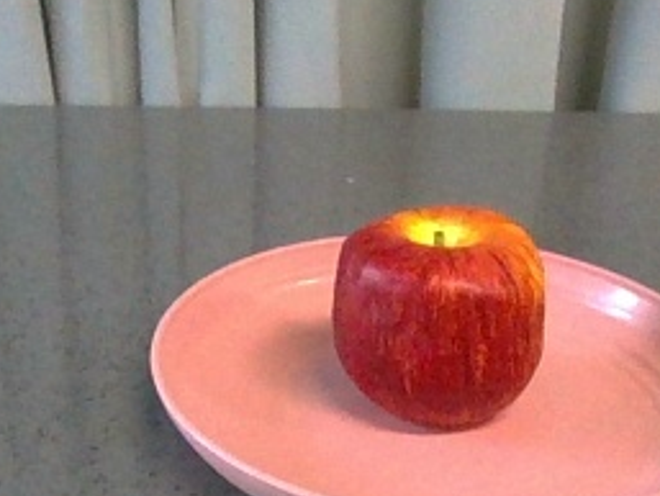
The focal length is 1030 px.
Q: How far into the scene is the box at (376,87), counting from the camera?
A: I can't see the box here.
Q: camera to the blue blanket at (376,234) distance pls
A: I don't see a blue blanket.
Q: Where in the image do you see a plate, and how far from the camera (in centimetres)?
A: (622,451), 33.0 cm
